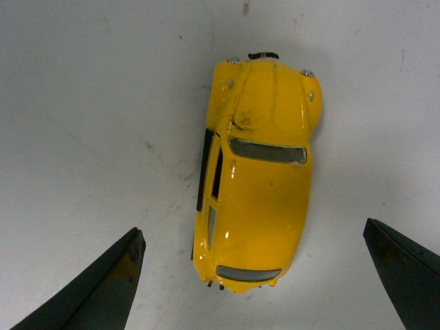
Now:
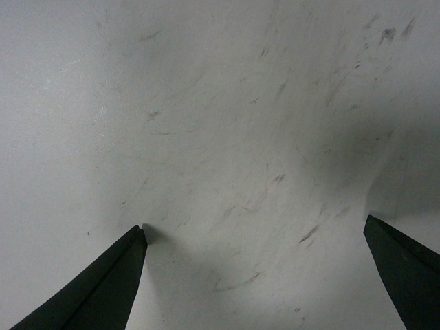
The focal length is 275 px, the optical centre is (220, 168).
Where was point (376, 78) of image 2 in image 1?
out of view
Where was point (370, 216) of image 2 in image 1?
on the gripper
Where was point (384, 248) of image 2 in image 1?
on the gripper
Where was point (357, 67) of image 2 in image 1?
out of view
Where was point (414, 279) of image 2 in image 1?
on the gripper
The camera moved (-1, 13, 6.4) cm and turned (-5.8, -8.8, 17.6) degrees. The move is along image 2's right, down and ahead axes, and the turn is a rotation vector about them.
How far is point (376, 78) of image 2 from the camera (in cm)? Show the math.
Match in image 1: out of view, so can't triangulate
Estimated depth ≈ 9.4 cm
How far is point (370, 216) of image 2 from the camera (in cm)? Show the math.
Match in image 1: it moves with the camera, so can't triangulate
Estimated depth ≈ 9.8 cm
